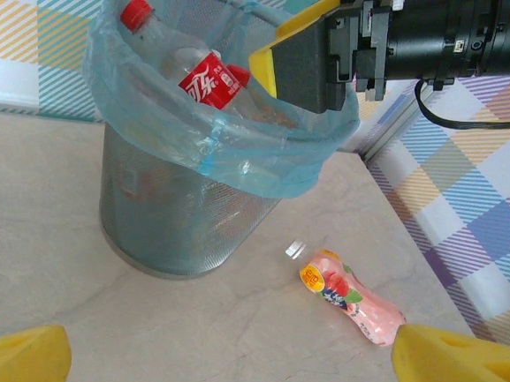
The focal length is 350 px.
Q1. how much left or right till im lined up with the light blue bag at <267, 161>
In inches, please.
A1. right: 1.2 in

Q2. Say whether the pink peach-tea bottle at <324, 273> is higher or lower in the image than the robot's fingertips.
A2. higher

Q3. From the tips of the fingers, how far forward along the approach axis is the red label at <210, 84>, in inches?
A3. 11.5 in

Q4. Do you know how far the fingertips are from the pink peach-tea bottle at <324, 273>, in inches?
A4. 17.7 in

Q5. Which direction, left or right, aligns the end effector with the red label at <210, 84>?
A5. left

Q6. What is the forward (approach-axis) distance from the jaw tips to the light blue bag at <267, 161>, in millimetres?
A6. 194 mm

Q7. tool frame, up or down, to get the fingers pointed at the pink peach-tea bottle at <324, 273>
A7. down

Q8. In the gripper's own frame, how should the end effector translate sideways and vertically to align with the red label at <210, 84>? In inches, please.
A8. left: 0.7 in / up: 1.5 in

